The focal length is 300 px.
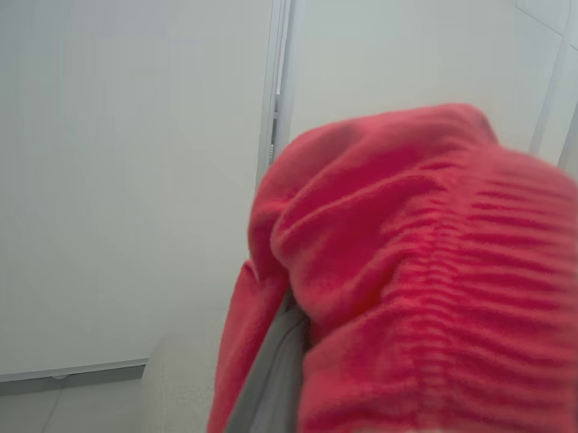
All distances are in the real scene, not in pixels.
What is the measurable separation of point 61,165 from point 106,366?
21.60 inches

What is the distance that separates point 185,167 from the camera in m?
0.725

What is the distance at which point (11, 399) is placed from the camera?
0.717m

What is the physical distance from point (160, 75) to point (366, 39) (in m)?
0.519

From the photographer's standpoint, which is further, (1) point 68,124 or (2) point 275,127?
(2) point 275,127

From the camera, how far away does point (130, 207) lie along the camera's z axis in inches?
27.87

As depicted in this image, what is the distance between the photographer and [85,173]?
0.656m

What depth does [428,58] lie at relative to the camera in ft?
2.792

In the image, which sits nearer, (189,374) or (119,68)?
(189,374)

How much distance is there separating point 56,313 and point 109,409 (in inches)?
10.07

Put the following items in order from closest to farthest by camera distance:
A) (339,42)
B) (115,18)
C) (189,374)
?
(189,374), (115,18), (339,42)

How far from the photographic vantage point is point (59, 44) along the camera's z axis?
1.888 feet

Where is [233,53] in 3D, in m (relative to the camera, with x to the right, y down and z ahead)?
(-0.126, -0.372, 0.686)

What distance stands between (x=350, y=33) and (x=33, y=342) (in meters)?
1.063

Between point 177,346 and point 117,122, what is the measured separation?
475 mm

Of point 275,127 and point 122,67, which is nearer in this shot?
point 122,67

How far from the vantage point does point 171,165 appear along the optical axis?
0.712m

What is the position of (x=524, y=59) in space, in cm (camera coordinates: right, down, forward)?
(82.9, -55.6, 94.5)

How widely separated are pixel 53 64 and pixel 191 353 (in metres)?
0.588

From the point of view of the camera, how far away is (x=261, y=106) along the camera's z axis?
74.8cm

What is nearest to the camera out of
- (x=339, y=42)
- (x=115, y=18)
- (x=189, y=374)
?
(x=189, y=374)

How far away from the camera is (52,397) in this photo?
73.6 centimetres

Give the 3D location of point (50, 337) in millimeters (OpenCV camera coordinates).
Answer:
(-553, 280, 726)
